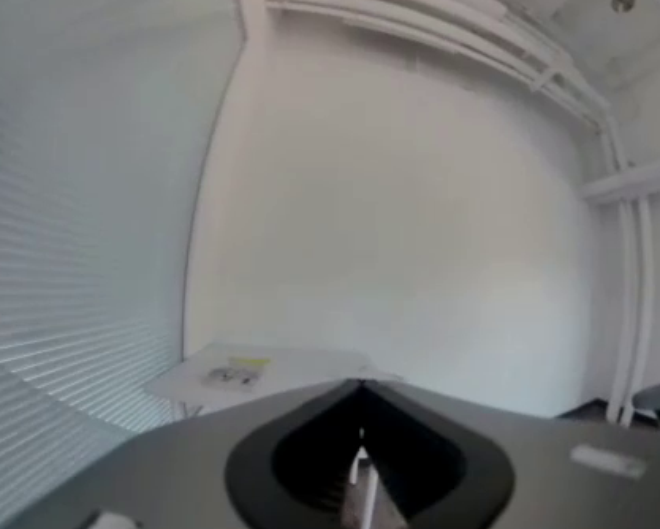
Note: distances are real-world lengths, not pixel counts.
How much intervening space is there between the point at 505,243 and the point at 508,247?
3.6 centimetres

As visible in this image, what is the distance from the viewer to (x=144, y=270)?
0.60 m

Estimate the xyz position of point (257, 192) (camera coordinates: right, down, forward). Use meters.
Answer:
(-0.349, -0.343, 1.105)

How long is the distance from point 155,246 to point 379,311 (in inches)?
36.23

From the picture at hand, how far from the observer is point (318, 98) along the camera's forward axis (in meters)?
1.16

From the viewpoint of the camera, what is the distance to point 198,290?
916 mm

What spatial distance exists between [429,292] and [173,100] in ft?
4.20

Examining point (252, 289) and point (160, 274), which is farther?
point (252, 289)

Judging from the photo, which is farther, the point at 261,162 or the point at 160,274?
the point at 261,162

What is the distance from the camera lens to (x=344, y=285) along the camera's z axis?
1.09m

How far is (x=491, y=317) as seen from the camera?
112.8 centimetres

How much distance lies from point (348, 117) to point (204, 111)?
28.11 inches

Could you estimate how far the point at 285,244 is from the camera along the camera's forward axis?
1097mm

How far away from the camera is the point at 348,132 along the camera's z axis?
115.0 cm

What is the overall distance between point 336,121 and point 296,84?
1.082 ft

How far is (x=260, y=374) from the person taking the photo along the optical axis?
0.79 metres

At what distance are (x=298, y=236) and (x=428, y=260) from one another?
0.64m

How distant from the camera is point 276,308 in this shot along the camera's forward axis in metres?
1.08

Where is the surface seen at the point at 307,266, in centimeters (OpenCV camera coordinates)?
(-10.2, 1.1, 109.3)

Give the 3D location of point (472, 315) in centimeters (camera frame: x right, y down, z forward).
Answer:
(75.4, 27.4, 112.0)
